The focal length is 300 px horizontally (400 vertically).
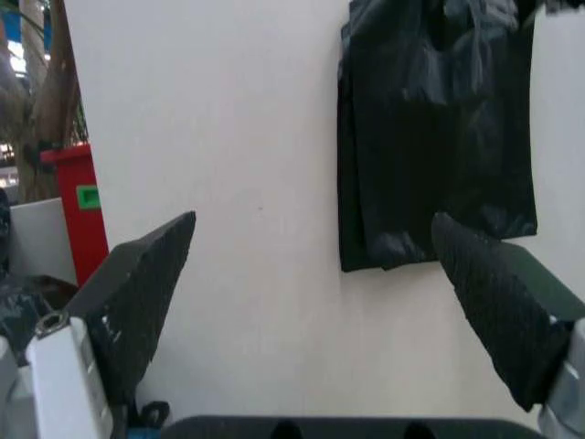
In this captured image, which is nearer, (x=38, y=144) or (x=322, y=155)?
(x=322, y=155)

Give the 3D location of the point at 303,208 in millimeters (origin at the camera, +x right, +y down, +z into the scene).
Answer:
(20, -19, 523)

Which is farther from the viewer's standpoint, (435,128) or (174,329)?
(174,329)

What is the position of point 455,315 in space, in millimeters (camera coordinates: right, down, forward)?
(322, 138, 582)

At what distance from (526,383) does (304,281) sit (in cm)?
47.9

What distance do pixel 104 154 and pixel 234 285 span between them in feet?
0.906

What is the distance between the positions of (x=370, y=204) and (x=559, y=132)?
13.64 inches

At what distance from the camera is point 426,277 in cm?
56.2

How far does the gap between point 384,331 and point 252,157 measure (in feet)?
1.171

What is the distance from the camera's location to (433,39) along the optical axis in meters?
0.443

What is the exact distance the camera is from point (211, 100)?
0.478 metres

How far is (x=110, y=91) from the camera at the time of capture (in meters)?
0.469

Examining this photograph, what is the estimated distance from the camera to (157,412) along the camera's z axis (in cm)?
58.8

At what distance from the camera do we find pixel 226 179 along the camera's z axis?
507mm

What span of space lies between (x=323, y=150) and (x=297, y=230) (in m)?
0.115

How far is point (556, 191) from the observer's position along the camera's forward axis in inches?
21.05

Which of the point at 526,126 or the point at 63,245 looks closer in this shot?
the point at 526,126

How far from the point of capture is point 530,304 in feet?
0.248

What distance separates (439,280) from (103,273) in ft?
1.929

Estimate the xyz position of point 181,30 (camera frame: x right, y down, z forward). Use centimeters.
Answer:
(-17.0, -22.1, 45.4)

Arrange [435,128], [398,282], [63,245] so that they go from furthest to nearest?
[63,245] > [398,282] > [435,128]

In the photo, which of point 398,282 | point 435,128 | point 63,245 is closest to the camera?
point 435,128

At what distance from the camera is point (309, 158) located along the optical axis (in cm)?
50.5
